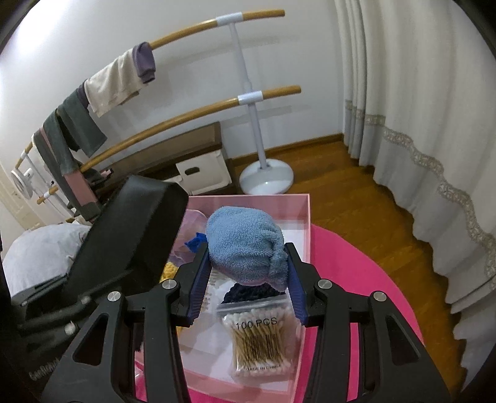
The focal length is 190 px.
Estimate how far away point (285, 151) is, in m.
1.557
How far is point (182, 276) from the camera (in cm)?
8.5
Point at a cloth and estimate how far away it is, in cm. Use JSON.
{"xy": [245, 238], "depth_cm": 10.3}
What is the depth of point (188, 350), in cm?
17.0
